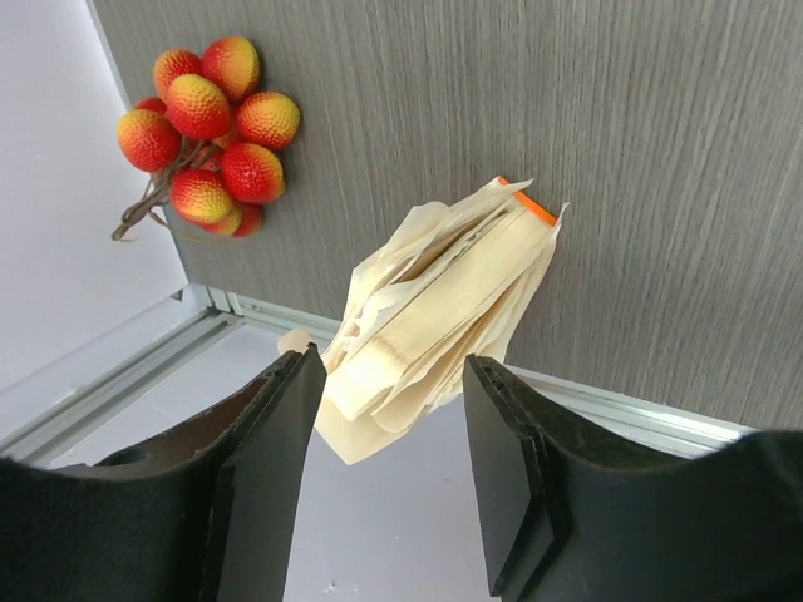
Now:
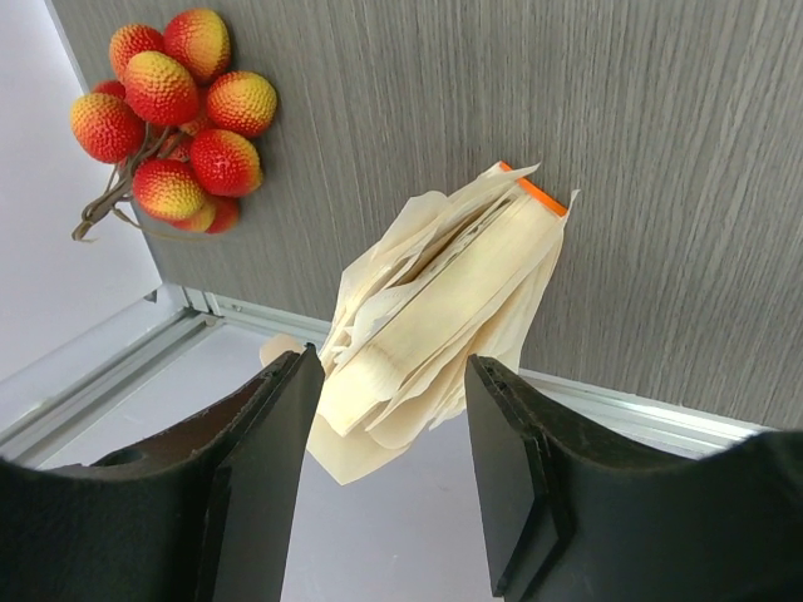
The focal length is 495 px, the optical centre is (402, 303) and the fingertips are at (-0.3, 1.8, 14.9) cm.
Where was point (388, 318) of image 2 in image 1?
[393, 313]
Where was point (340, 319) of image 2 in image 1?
[350, 312]
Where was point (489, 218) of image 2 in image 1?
[487, 227]
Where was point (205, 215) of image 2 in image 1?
[232, 219]
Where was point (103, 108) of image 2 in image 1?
[146, 123]
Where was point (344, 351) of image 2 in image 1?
[353, 341]
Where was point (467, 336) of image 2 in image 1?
[462, 330]
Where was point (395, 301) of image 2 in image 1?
[399, 297]
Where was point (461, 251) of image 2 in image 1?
[459, 255]
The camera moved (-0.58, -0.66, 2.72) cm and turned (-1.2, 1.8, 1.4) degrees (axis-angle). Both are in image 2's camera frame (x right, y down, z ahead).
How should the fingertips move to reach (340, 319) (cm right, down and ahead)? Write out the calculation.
In image 1: (350, 312)
Lens distortion: small
Without the rotation = (350, 312) rotated by (1.2, -1.8, -1.4) degrees = (334, 303)
Shift in y = 303 - 319 = -16 px
Pixels from centre = 303 - 303 = 0 px
Depth = (focal length * move down - pixels from centre * move ahead) / shift = (495 * (-0.66) - 0 * 2.72) / (-16) = (-326.7 - 0) / (-16) = -326.7 / (-16) = 20.4 cm
Right of the camera = (x - centre x) * depth / focal length = (340 - 402) * 20.4 / 495 = -2.6 cm
Down from the camera = (y - centre y) * depth / focal length = (319 - 303) * 20.4 / 495 = 0.7 cm
From the fingertips = (right, down, depth) - fingertips = (-2.6, 0.7, 20.4) - (-0.3, 1.8, 14.9) = (-2.3, -1.1, 5.5) cm
Would the fingertips close on that exact spot? no
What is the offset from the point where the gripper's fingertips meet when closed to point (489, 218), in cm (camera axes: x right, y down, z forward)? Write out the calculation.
In image 1: (487, 227)
Lens distortion: small
Without the rotation = (487, 227) rotated by (1.2, -1.8, -1.4) degrees = (469, 215)
Shift in x = 469 - 489 = -20 px
Pixels from centre = 469 - 402 = 67 px
Depth = (focal length * move right - pixels from centre * move ahead) / shift = (495 * (-0.58) - 67 * 2.72) / (-20) = (-287.1 - 182.24) / (-20) = -469.34 / (-20) = 23.5 cm
Right of the camera = (x - centre x) * depth / focal length = (489 - 402) * 23.5 / 495 = 4.1 cm
Down from the camera = (y - centre y) * depth / focal length = (218 - 303) * 23.5 / 495 = -4.0 cm
From the fingertips = (right, down, depth) - fingertips = (4.1, -4.0, 23.5) - (-0.3, 1.8, 14.9) = (4.4, -5.8, 8.6) cm
Would the fingertips close on that exact spot? no
